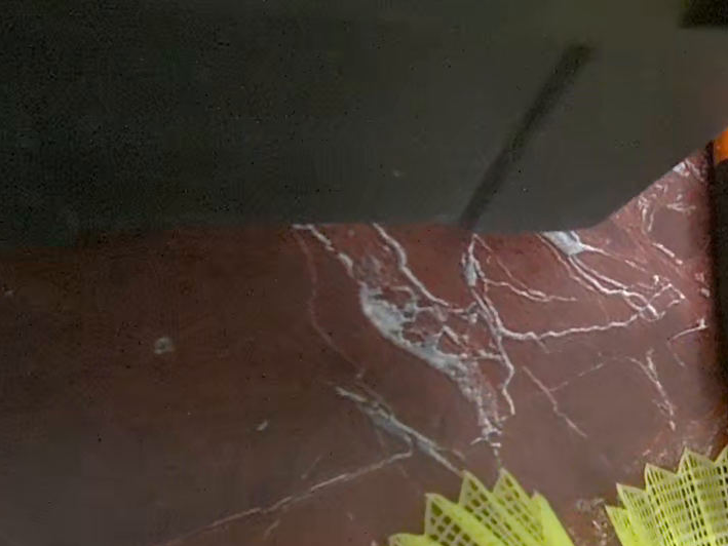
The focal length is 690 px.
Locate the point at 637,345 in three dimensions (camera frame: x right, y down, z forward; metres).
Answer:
(0.072, 0.018, 0.172)

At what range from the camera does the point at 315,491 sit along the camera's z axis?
15.4 cm

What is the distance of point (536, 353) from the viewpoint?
0.551 feet

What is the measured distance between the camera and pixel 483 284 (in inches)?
6.74

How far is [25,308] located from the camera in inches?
6.22

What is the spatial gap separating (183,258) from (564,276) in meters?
0.088

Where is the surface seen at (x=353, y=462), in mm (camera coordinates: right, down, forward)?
(-1, 39, 156)

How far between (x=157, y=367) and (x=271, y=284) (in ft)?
0.089

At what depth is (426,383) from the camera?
163mm

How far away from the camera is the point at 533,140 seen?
4.72 inches

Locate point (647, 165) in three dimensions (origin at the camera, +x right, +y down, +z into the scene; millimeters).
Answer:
(58, -21, 135)

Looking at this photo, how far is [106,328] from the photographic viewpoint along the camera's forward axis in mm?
159

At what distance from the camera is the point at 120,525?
0.149 meters

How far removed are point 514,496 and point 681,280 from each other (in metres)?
0.075

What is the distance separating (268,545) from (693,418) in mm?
109

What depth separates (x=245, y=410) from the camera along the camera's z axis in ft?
0.515

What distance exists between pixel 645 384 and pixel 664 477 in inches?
0.93

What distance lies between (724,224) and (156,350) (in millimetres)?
144
